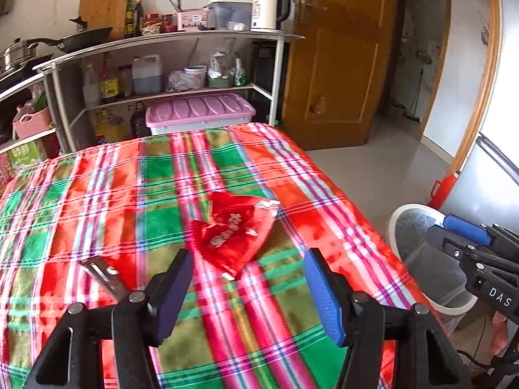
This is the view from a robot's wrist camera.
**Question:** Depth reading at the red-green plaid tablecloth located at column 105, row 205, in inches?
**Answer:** 9.6

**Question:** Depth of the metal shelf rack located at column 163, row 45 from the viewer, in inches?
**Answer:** 38.9

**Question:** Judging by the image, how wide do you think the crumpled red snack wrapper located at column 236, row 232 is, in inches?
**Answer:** 2.4

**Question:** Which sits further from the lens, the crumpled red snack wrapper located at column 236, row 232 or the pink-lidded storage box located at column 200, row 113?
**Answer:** pink-lidded storage box

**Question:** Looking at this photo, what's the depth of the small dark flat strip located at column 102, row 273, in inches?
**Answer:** 6.5

